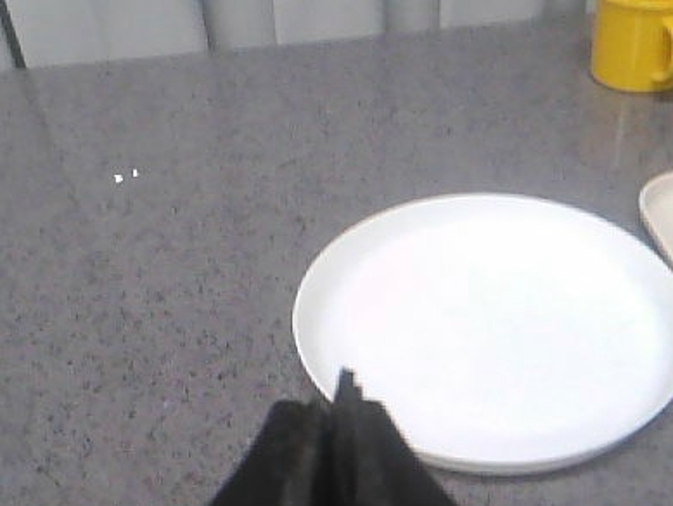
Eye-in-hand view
<question>Depth-wise, which is further back, the point at (369, 61) or the point at (336, 182)?
1) the point at (369, 61)
2) the point at (336, 182)</question>
<answer>1)</answer>
<question>Depth reading at the point at (352, 149)?
1) 155.7 centimetres
2) 56.6 centimetres
3) 93.9 centimetres</question>
<answer>2)</answer>
<question>Depth of the point at (403, 101) from the viewer?
1) 61.3 centimetres
2) 39.3 centimetres</question>
<answer>1)</answer>
<question>Can you tell how far the point at (613, 267) is from the camera?
1) 43.7 centimetres
2) 28.0 centimetres</question>
<answer>1)</answer>
<question>Give the depth of the point at (608, 241) relative to the camera.
1) 44.3 centimetres
2) 171.6 centimetres
3) 87.2 centimetres</question>
<answer>1)</answer>
<question>Camera-to-point at (173, 49) range?
1) 70.4 centimetres
2) 40.5 centimetres
3) 212.6 centimetres
4) 122.3 centimetres</question>
<answer>1)</answer>
<question>Could you tell me how far apart the point at (403, 101) and the point at (173, 49) really are?
1) 12.0 centimetres
2) 21.2 centimetres</question>
<answer>2)</answer>
